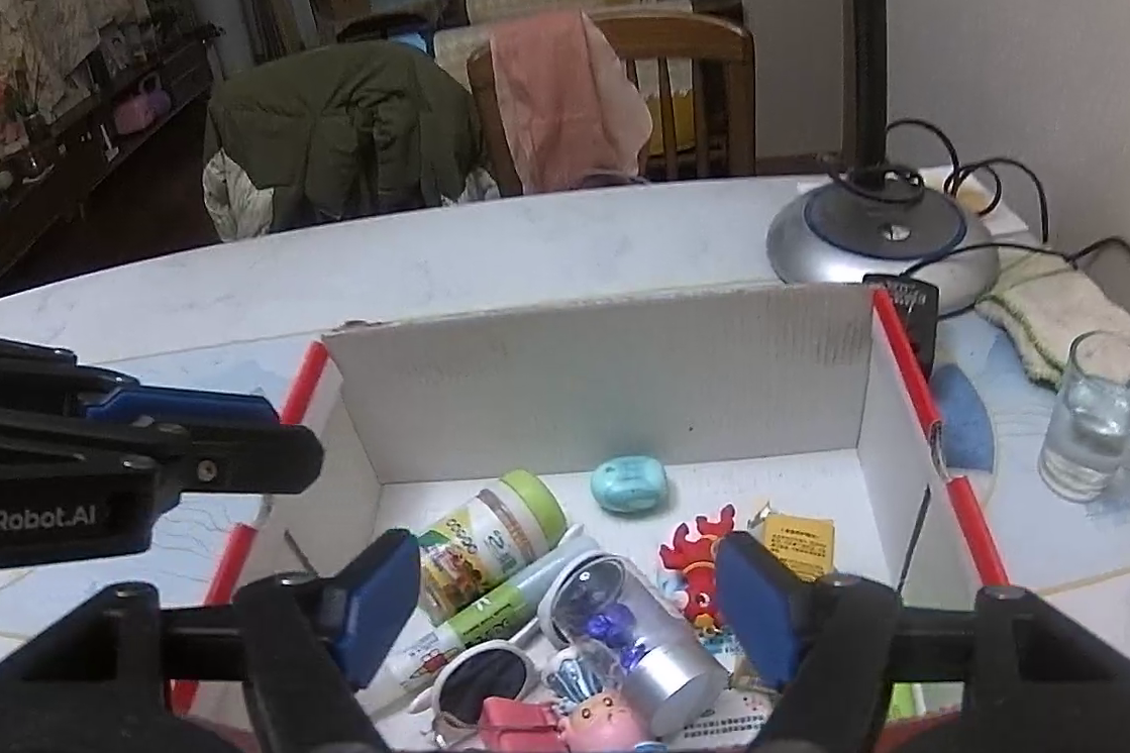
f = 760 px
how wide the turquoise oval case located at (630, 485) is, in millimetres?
40
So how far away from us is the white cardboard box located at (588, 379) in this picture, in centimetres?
37.6
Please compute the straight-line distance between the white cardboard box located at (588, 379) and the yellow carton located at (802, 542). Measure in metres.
0.135
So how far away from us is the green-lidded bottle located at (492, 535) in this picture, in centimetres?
33.5
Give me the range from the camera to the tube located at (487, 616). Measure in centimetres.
32.0
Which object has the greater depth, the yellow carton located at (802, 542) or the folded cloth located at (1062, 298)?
folded cloth
